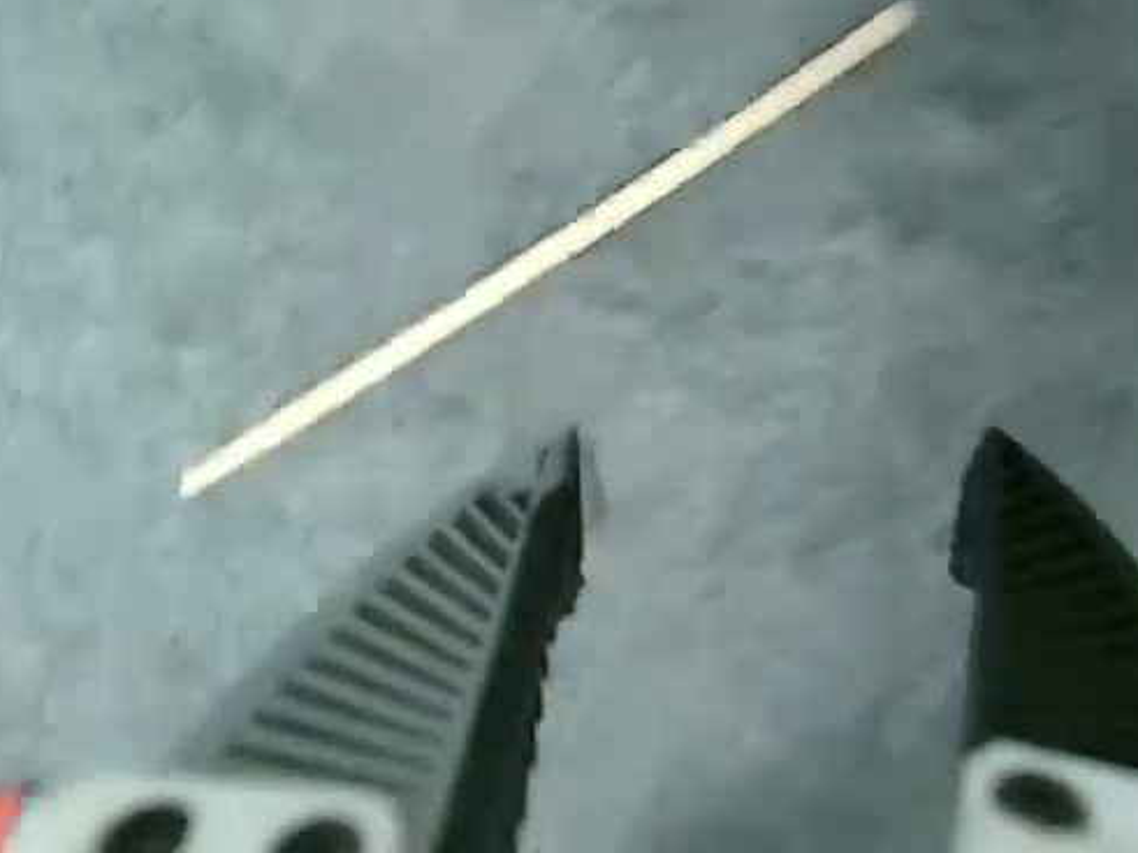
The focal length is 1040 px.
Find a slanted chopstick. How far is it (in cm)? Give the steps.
Location: (548, 253)
Endpoints: (181, 494), (917, 9)
Size in pixels = sqrt((917 - 181)**2 + (494 - 9)**2) = 881 px
Real size ~ 19.8 cm
Distance from the camera = focal length * real size / size in pixels = 1040 * 19.8 / 881 = 23.4 cm
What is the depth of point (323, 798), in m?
0.07
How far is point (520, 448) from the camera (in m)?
0.24
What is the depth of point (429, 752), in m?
0.08
